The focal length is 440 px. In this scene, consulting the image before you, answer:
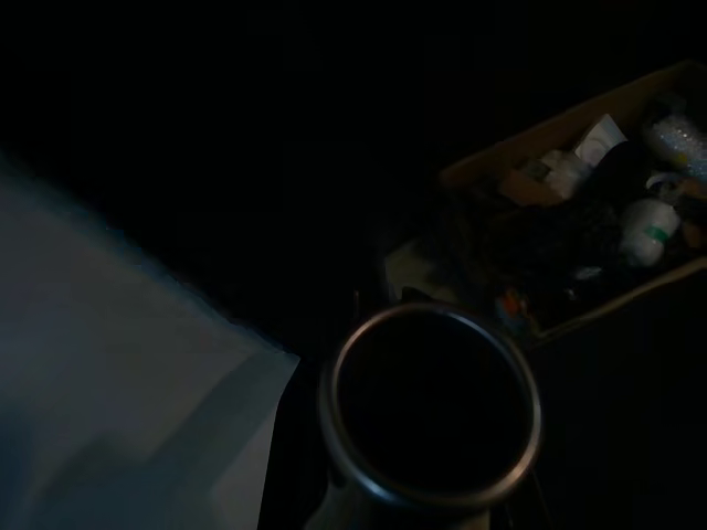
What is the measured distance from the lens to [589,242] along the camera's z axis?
50.2 centimetres

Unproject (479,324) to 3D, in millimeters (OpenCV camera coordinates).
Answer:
(18, 8, 61)

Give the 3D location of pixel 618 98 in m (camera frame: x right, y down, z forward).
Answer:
(0.357, -0.227, 0.591)

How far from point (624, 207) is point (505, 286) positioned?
175mm

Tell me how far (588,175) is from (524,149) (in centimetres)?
9.4

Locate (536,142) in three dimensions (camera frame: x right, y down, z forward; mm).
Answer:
(250, -169, 601)

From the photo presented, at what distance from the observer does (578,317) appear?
50.7 cm

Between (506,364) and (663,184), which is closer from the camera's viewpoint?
(506,364)

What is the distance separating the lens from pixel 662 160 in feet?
1.97

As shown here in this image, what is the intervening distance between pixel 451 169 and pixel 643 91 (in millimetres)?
290

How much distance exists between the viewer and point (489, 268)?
541 mm

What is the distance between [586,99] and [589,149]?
0.272 feet

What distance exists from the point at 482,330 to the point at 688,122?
72.0 centimetres

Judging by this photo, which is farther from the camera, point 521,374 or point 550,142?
point 550,142

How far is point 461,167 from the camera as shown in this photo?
584 mm

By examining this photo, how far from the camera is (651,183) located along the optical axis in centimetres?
56.0

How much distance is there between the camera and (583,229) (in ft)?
1.65

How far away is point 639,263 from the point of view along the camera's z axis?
0.51 metres

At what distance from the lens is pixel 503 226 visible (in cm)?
52.9
